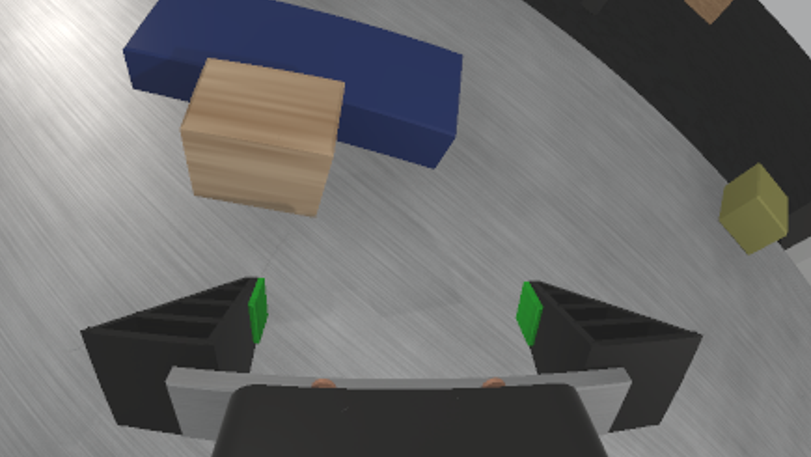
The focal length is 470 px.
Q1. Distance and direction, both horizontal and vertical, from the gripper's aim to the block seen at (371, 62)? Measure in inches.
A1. Left: 0.3 in, then up: 2.5 in.

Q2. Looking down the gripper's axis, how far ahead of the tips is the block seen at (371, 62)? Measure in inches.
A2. 2.4 in.

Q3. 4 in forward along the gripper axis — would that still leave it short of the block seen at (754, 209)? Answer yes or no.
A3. No.

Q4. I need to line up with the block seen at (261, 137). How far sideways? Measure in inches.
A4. Left: 1.4 in.

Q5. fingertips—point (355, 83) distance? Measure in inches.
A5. 3.0 in.

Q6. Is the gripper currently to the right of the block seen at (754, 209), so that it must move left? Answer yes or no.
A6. No.

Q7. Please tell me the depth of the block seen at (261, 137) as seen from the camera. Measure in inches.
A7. 4.8 in.

